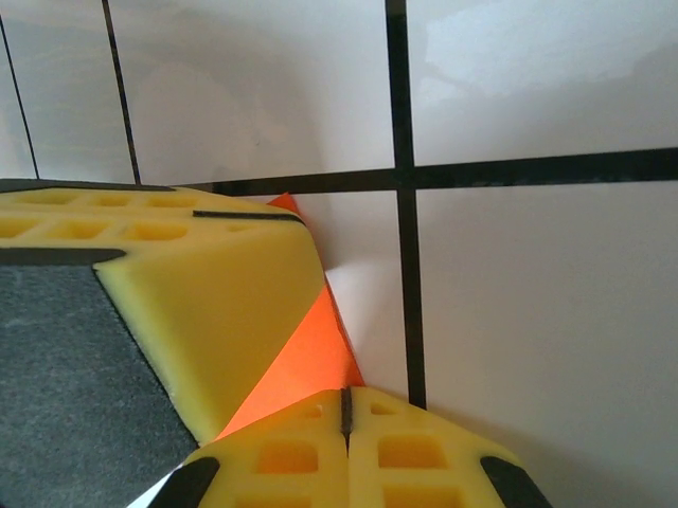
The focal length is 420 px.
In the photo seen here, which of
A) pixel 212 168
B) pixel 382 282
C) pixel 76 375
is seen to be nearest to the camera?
pixel 76 375

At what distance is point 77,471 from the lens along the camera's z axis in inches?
2.57

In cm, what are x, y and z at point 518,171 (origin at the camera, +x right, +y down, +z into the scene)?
(2.7, -1.3, 6.2)

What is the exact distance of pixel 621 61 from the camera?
5.1 cm

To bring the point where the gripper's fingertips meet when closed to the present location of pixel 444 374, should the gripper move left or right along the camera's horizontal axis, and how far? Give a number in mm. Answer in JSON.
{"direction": "right", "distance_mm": 18}

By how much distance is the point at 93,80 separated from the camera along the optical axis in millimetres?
140

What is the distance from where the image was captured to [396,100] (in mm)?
72

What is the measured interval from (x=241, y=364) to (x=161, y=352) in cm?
1.5

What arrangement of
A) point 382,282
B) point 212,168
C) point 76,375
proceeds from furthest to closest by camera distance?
point 212,168, point 382,282, point 76,375

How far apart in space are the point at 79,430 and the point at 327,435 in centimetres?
3.8

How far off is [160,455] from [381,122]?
68mm

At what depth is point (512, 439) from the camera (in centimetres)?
7.2

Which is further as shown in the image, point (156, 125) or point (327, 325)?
point (156, 125)

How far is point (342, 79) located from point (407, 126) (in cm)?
1.6

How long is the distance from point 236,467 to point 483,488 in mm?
35

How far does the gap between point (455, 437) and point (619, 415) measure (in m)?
0.024

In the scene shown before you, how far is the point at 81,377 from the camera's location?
0.061m

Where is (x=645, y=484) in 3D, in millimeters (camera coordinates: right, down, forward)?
(45, 33, 61)

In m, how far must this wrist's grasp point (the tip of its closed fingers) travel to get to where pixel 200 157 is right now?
0.075

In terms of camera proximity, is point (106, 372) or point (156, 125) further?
point (156, 125)

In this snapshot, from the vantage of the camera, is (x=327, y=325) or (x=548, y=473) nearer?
(x=548, y=473)

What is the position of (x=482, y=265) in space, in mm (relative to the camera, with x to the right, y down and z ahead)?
(24, 1, 69)

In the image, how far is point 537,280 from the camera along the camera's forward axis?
64mm

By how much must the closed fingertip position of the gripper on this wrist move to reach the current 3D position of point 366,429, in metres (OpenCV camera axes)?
(0.003, -0.005, -0.021)

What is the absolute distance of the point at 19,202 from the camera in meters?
0.082

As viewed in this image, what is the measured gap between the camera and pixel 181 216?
80 millimetres

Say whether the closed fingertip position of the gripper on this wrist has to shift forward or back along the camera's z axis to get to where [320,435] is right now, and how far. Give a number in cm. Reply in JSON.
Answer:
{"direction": "back", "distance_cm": 2.3}
